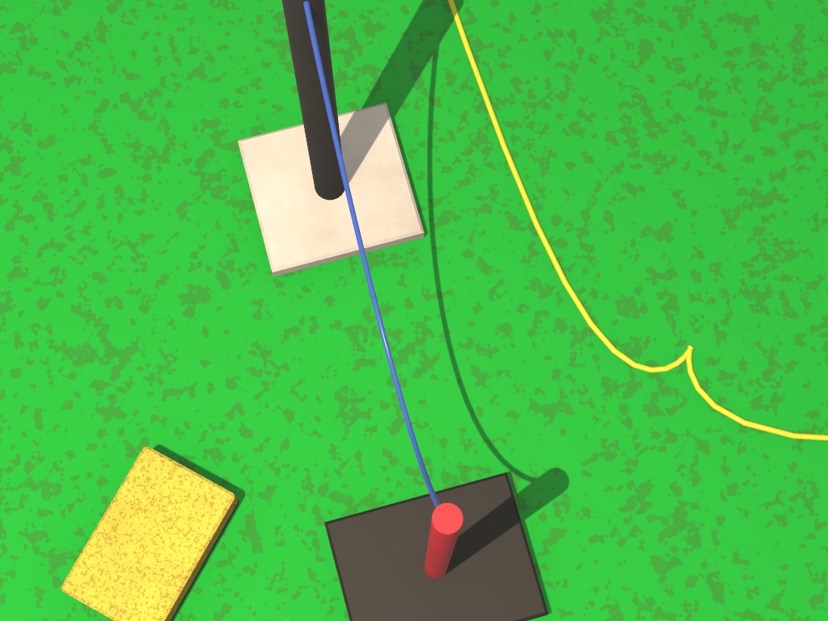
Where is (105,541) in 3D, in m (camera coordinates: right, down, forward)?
(-0.201, 0.151, 0.966)

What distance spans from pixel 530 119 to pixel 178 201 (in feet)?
0.857

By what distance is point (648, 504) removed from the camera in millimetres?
1004

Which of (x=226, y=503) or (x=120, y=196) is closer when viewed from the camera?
(x=226, y=503)

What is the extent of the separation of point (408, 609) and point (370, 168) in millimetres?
308

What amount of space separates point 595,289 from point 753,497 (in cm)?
17.9

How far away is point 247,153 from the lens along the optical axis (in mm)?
1051

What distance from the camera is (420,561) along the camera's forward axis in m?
0.979

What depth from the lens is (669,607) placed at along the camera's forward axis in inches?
38.86

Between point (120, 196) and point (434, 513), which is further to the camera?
point (120, 196)

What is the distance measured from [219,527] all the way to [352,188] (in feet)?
0.832

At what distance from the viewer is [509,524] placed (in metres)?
0.985

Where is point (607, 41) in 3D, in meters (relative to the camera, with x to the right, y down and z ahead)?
(0.143, -0.198, 1.091)

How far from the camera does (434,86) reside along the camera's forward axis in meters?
1.081

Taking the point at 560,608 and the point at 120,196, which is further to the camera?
the point at 120,196

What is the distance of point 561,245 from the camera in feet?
3.447

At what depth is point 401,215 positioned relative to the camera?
1.040 m
